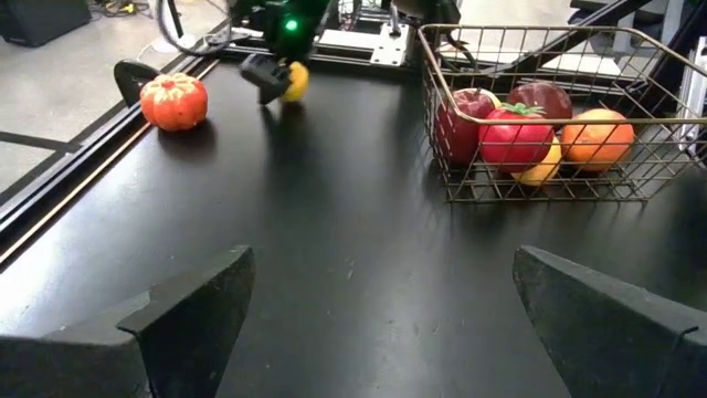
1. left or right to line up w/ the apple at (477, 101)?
Right.
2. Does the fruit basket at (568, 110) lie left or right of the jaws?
Right.
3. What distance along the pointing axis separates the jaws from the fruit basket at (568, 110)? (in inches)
13.5 inches.
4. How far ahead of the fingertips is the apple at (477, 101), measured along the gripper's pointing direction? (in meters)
0.303 meters.
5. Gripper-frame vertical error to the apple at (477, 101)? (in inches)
Up by 1.1 inches.
